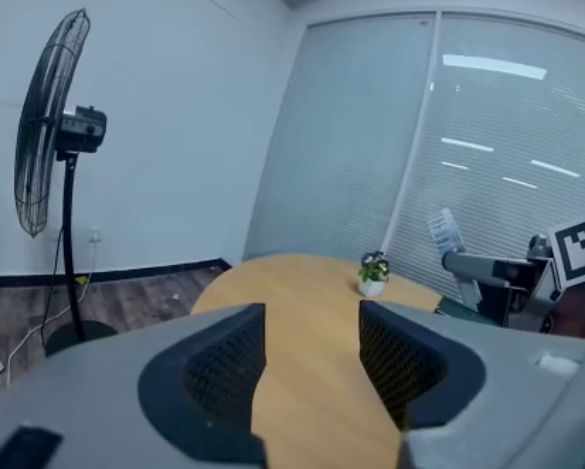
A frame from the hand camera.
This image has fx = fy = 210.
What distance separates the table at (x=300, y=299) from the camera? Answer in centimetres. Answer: Around 64 centimeters
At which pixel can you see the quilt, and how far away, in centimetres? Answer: No quilt visible
